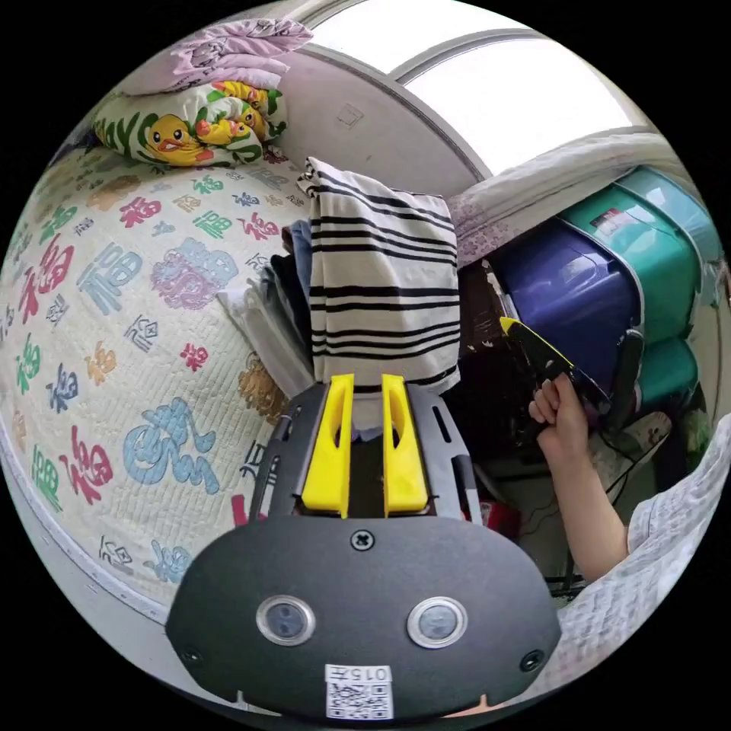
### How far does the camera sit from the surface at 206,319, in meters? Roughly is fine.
0.32 m.

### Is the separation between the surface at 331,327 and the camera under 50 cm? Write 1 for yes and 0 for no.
1

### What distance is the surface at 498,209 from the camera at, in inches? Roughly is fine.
20 in.

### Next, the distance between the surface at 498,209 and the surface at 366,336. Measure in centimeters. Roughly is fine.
70 cm.

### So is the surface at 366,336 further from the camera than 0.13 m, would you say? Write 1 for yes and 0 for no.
1

